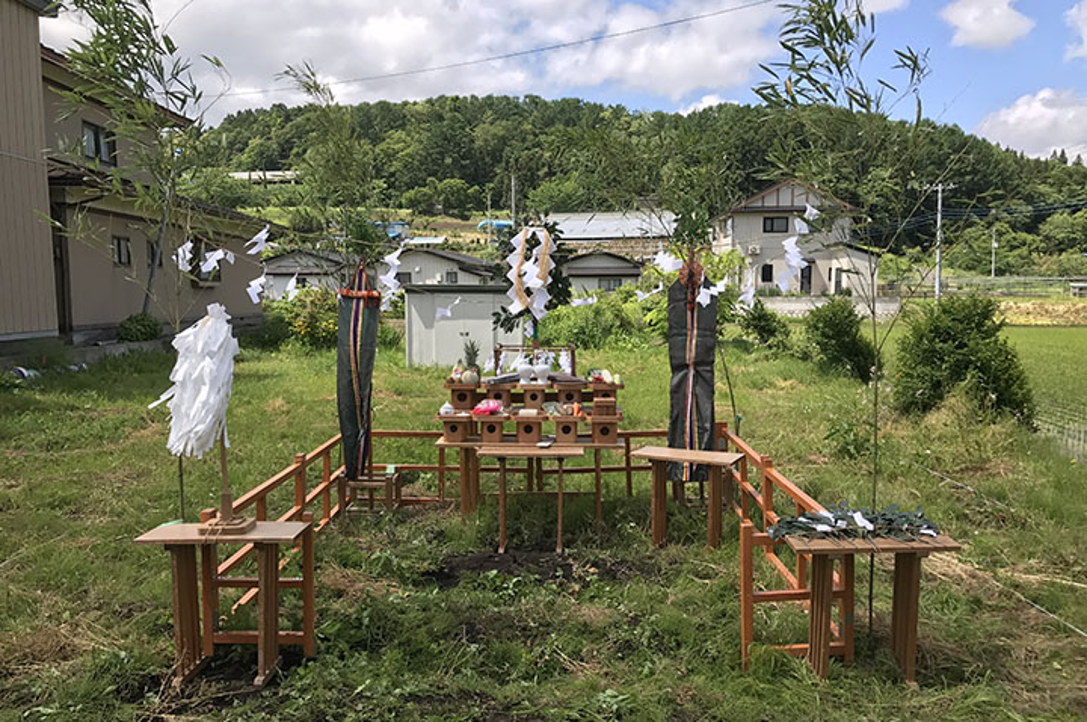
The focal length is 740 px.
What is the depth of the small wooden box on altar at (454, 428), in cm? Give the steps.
Opposite edges: (442, 429), (473, 430)
Physical size ≈ 27.2 cm
Size in pixels = sqrt((473 - 442)^2 + (430 - 429)^2) = 31 px
Depth = focal length * physical size / size in pixels = 740 * 27.2 / 31 = 649.3 cm
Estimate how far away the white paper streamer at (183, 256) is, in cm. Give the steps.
Opposite edges: (188, 239), (185, 272)
Physical size ≈ 22.4 cm
Size in pixels = sqrt((188 - 185)^2 + (272 - 239)^2) = 33 px
Depth = focal length * physical size / size in pixels = 740 * 22.4 / 33 = 502.3 cm
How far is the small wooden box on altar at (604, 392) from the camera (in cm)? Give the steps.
Opposite edges: (590, 384), (621, 387)
Physical size ≈ 27.4 cm
Size in pixels = sqrt((621 - 590)^2 + (387 - 384)^2) = 31 px
Depth = focal length * physical size / size in pixels = 740 * 27.4 / 31 = 654.1 cm
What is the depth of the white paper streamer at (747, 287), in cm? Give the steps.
Opposite edges: (753, 272), (742, 305)
Physical size ≈ 30.5 cm
Size in pixels = sqrt((753 - 742)^2 + (305 - 272)^2) = 35 px
Depth = focal length * physical size / size in pixels = 740 * 30.5 / 35 = 644.9 cm
